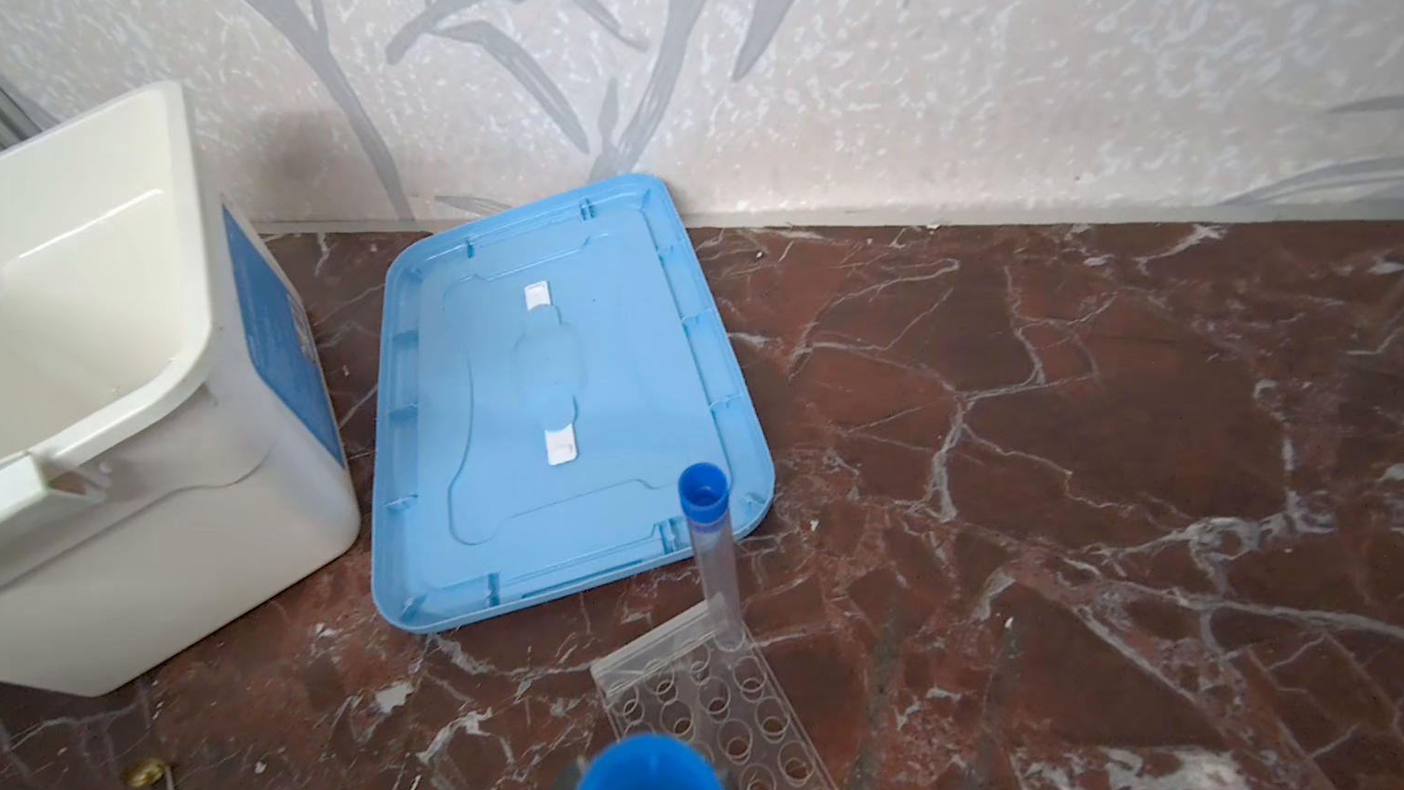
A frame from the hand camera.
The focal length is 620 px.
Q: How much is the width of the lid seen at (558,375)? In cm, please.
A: The span of the lid seen at (558,375) from edge to edge is 25.1cm.
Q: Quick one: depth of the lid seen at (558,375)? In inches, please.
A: From the viewpoint of this photo, the lid seen at (558,375) is 17.4in away.
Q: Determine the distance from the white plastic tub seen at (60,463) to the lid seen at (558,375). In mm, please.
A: The real-world distance between the white plastic tub seen at (60,463) and the lid seen at (558,375) is approximately 266mm.
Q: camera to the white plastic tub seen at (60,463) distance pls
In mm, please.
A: Seen from the camera, the white plastic tub seen at (60,463) lies at a depth of 246mm.
